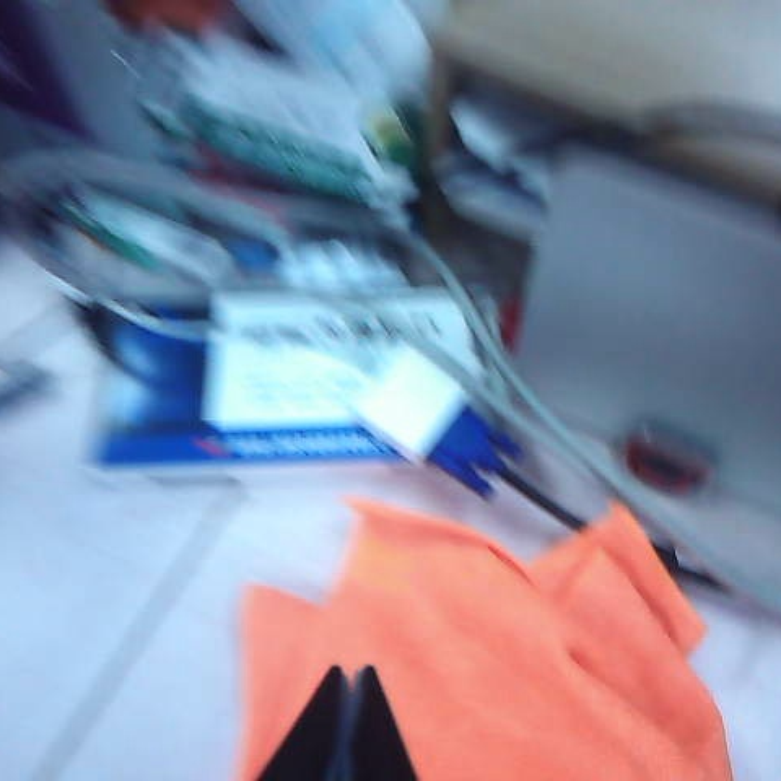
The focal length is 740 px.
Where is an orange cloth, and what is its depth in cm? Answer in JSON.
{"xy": [545, 671], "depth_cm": 28.8}
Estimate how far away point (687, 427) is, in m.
0.344
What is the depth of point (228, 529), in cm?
36.1
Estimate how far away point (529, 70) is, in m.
0.315
